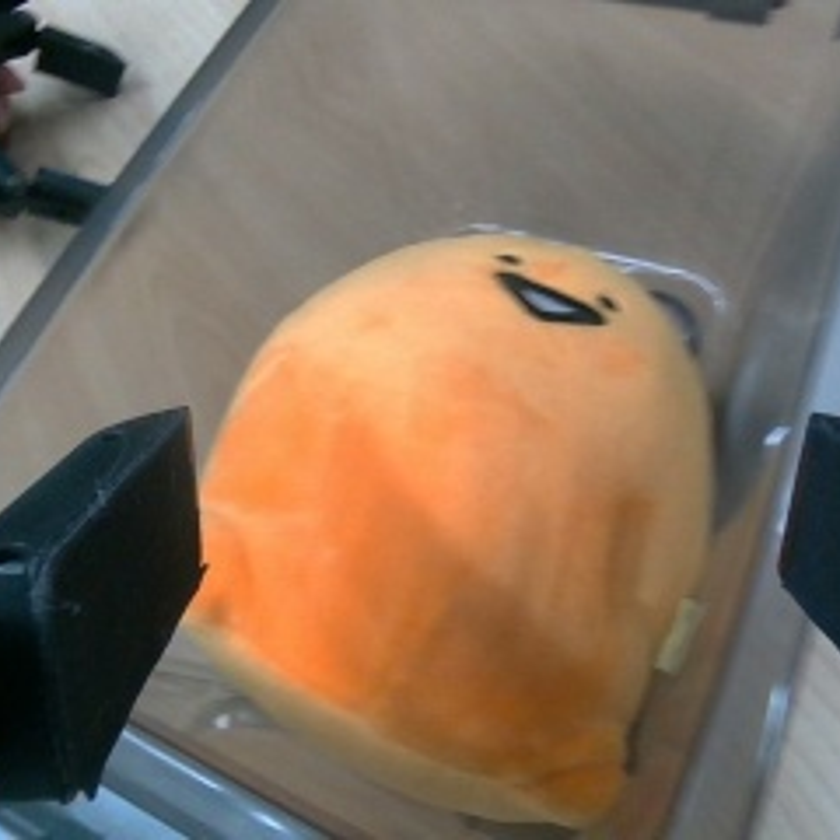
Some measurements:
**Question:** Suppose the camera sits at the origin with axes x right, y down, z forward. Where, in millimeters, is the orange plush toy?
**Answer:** [9, 23, 146]

